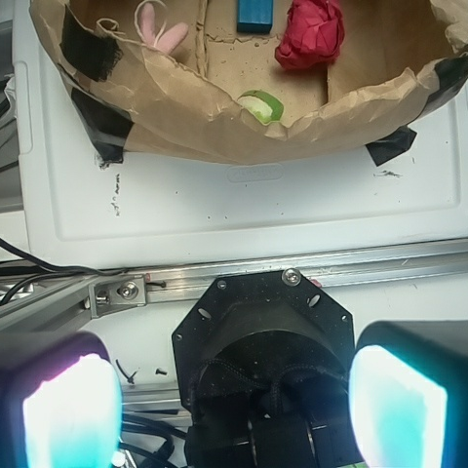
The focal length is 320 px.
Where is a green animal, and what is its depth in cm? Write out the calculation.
Location: (262, 106)
Edges: (248, 92), (279, 120)
Span in the image = sqrt((279 - 248)^2 + (120 - 92)^2) = 42 px
Real span: about 3.5 cm
Depth = focal length * real span / span in the image = 320 * 3.5 / 42 = 26.7 cm
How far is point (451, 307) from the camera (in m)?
0.275
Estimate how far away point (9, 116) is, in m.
0.285
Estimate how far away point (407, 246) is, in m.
0.276
